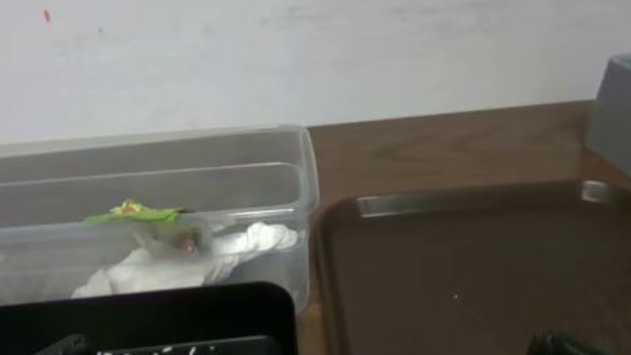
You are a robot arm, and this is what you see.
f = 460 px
camera depth of pixel (27, 195) = 16.0 inches
farther target (pixel (389, 143), pixel (72, 220)) = pixel (389, 143)
pixel (419, 299) distance from viewpoint = 13.0 inches
